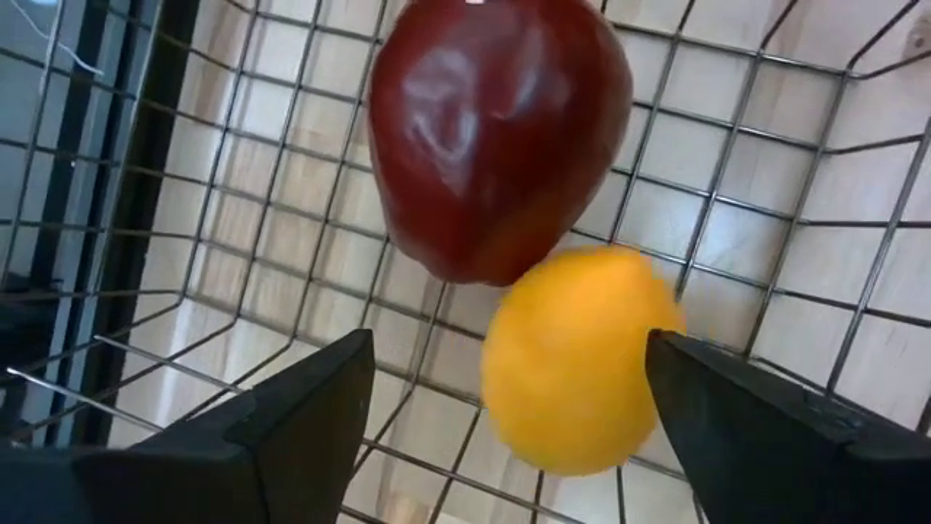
- Would you say the orange fruit near (x=568, y=398) is less than 1.3 centimeters from the gripper's fingertips? Return a boolean.
= false
- Is the red pepper near (x=499, y=96) less than 3 centimeters from the gripper's fingertips? Return a boolean.
= false
